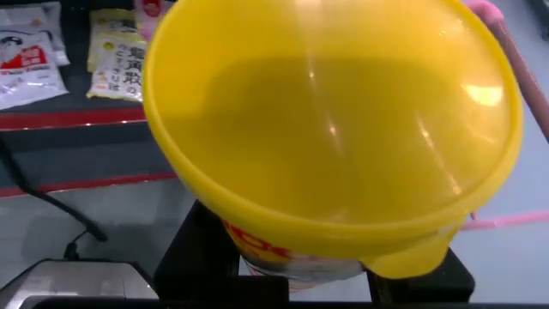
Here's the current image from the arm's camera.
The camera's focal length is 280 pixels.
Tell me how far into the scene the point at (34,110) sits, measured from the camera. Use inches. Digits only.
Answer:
25.3
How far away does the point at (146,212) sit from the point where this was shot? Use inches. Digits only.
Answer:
42.4
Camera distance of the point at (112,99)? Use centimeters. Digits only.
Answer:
68.5
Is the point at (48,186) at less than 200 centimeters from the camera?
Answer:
Yes.
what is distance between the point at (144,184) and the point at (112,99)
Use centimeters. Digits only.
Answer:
49.5
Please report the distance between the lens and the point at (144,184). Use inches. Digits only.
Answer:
43.3
